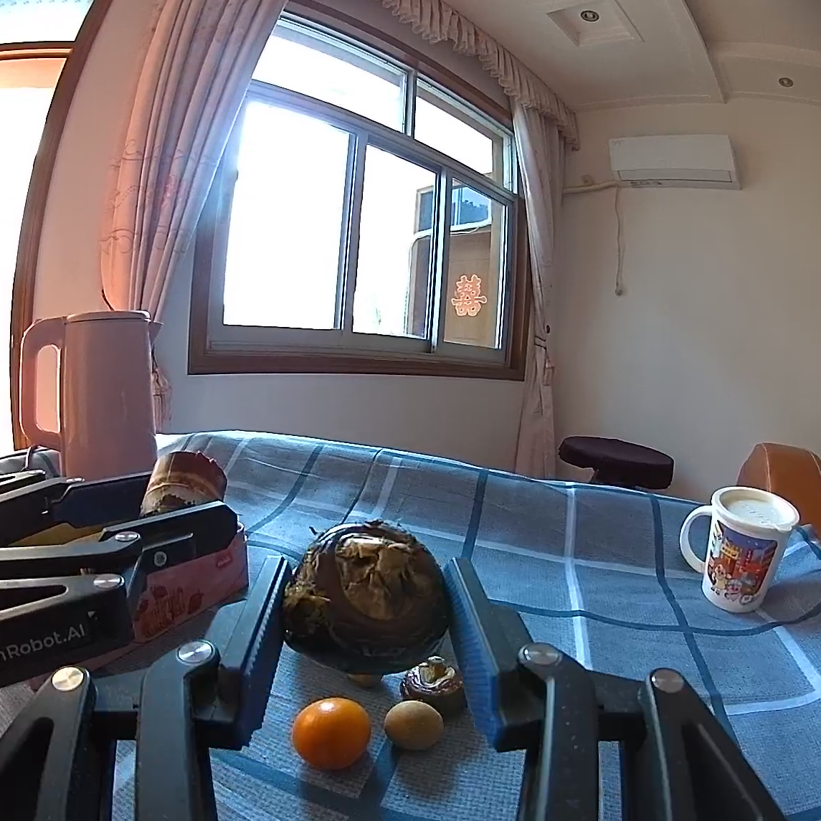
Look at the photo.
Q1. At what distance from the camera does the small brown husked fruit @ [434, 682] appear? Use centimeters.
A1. 21.3 centimeters

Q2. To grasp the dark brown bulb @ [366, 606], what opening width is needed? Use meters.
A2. 0.041 meters

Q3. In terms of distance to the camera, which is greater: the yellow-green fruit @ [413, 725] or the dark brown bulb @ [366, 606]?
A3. the yellow-green fruit

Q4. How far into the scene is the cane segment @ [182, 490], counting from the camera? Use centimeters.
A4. 15.9 centimeters

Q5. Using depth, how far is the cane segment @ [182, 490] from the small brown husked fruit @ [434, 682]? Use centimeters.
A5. 16.2 centimeters

